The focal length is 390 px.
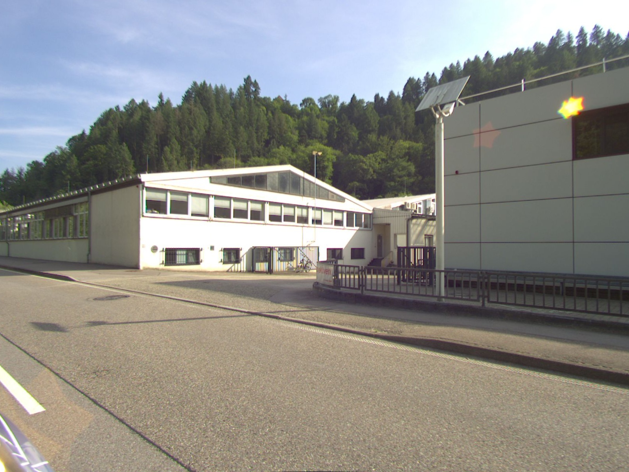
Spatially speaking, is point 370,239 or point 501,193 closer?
point 501,193

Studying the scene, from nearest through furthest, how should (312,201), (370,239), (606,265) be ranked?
(606,265)
(312,201)
(370,239)

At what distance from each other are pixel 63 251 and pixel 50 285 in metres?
14.8

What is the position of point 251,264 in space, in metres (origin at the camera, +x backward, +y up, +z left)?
(-23.66, -1.63, 3.80)

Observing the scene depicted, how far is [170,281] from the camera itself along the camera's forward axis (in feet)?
46.7

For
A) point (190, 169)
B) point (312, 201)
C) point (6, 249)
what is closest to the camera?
point (190, 169)

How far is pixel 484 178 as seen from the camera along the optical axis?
1471 centimetres

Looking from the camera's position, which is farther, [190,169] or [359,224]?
[359,224]

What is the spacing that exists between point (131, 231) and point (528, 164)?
1751 cm

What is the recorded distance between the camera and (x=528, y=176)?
1373 cm

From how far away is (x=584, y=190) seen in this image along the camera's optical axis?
1263 centimetres

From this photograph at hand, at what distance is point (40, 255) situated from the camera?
29.7 m

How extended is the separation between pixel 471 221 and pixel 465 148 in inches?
110

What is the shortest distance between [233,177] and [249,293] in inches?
532

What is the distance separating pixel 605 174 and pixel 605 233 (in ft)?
5.87

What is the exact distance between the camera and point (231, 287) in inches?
474

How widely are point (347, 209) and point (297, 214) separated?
5.42m

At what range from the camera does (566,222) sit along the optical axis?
12934 millimetres

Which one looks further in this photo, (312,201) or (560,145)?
(312,201)

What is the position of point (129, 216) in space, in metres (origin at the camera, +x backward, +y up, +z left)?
(-19.44, 0.95, 9.13)

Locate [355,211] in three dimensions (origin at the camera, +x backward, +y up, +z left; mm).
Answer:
(-31417, 1927, -3279)

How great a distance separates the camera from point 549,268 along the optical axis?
13235 millimetres

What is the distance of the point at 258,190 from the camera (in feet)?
79.4
